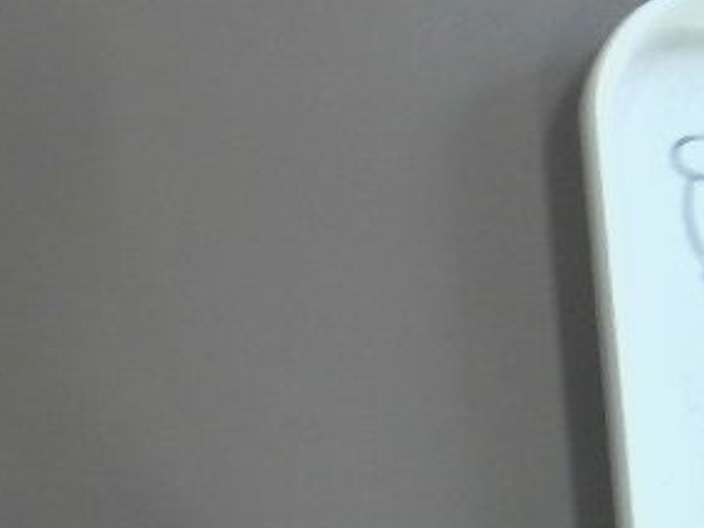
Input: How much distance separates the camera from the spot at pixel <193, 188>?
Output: 0.281 m.
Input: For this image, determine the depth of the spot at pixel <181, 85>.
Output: 0.285 m.
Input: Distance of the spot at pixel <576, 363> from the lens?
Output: 0.300 m.
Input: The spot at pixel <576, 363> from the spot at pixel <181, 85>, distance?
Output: 0.122 m.
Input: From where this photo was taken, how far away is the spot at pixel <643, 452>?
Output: 0.299 m.
